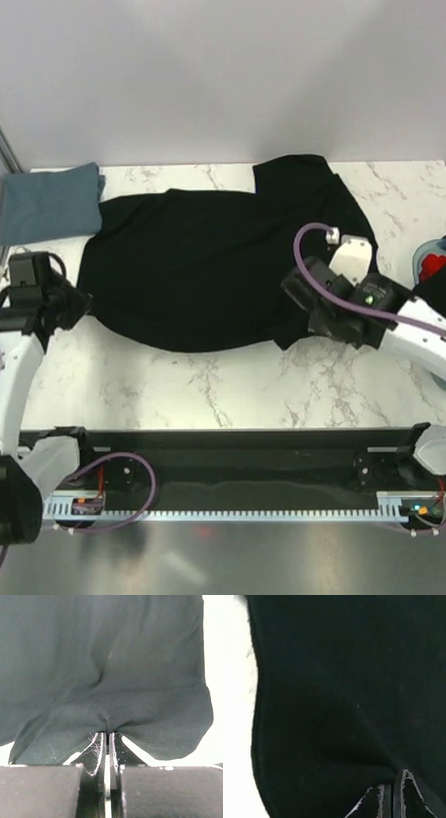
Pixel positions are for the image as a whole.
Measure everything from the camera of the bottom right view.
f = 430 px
<question>Tell me how far into the scene the spot at [248, 785] sits, measured from the camera.
1) 72 mm
2) 267 mm
3) 111 mm
4) 172 mm</question>
<answer>2)</answer>
<question>Tell me how far into the scene the spot at [327, 762] sits, measured from the camera.
1) 272 mm
2) 186 mm</question>
<answer>1)</answer>
<question>Tell me how far into the scene the spot at [364, 609] sits, measured from the camera.
1) 131 mm
2) 265 mm</question>
<answer>2)</answer>
<question>Tell me how far into the scene the spot at [309, 610] sits, measured from the camera.
1) 122 mm
2) 526 mm
3) 254 mm
4) 59 mm</question>
<answer>3)</answer>
<question>Tell me how far into the scene the spot at [240, 755] sits, measured from the camera.
1) 148 mm
2) 261 mm
3) 84 mm</question>
<answer>2)</answer>
